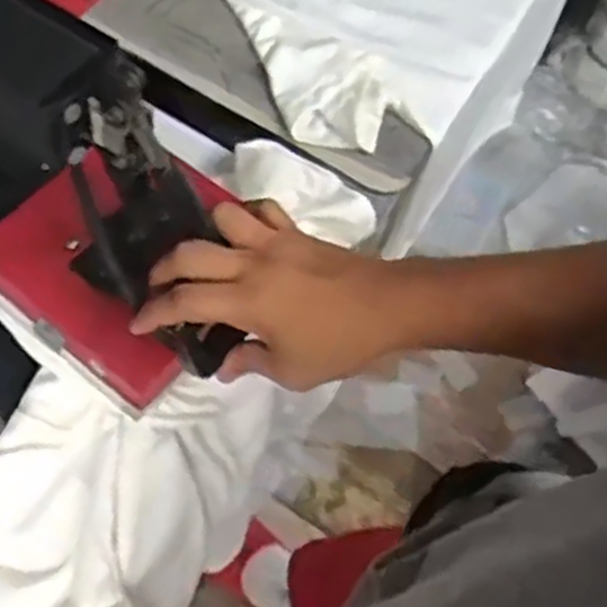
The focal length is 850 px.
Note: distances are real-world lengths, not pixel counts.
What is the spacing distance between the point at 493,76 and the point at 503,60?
0.120 ft

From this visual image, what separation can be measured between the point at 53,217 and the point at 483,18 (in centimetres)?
62.8

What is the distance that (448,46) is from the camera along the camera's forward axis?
95.5cm

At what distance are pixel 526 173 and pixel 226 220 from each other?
1648 millimetres

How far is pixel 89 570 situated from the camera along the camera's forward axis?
24.76 inches

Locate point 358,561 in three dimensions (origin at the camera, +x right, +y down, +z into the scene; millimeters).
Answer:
(54, 259, 912)

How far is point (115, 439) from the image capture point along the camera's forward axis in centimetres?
63.8

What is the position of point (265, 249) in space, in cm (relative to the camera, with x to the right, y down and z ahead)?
(-2.4, -3.4, 51.8)

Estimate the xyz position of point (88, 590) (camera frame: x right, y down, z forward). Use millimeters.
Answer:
(-155, 203, 624)

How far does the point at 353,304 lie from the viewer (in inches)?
19.27

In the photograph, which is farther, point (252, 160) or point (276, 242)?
point (252, 160)

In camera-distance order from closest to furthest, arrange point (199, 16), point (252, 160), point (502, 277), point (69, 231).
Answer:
point (502, 277) < point (69, 231) < point (252, 160) < point (199, 16)

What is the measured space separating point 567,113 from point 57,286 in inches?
69.70

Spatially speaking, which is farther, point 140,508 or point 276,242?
point 140,508

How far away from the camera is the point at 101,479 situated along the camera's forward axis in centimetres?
63.9

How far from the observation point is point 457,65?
94.9 centimetres

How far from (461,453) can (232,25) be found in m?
1.03

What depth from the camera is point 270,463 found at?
1463 millimetres

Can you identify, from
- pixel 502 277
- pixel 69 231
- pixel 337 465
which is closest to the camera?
pixel 502 277

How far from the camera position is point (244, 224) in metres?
0.52

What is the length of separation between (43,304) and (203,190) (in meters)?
0.15

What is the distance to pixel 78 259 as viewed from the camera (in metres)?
0.58

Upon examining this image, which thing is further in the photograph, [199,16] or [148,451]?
[199,16]
